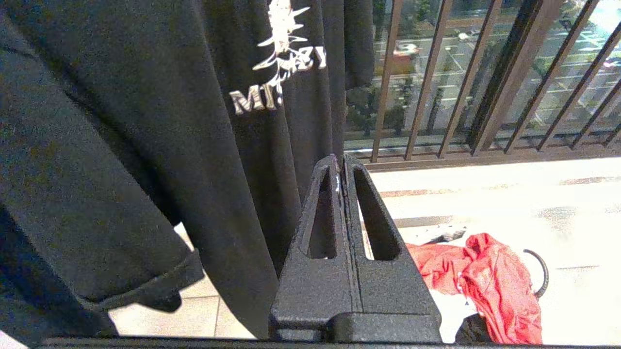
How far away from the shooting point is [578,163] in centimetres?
118.0

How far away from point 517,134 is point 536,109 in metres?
0.095

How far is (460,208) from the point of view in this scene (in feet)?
4.189

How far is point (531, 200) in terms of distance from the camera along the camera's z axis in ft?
4.131

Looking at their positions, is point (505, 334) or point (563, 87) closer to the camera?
point (505, 334)

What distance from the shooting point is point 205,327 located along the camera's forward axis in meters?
1.104

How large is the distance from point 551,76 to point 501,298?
685 mm

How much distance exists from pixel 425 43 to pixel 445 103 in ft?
0.779

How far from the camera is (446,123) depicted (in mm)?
1103

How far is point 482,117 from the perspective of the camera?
1.089 m

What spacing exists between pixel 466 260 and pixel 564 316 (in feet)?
1.927

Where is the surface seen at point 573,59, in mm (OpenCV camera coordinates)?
(776, -346, 939)

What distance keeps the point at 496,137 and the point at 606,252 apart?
0.641m

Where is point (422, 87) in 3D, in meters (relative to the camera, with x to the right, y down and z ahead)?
(0.345, -0.274, 0.977)

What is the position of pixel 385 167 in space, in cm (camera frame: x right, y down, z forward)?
(28.0, -3.4, 117.9)

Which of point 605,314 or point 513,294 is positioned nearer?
point 513,294

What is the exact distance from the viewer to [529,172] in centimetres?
116.8

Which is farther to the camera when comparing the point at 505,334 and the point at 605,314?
the point at 605,314

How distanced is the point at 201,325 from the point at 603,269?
1483mm

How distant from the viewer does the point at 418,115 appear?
1.047 metres

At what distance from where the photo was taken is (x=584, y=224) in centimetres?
131.1
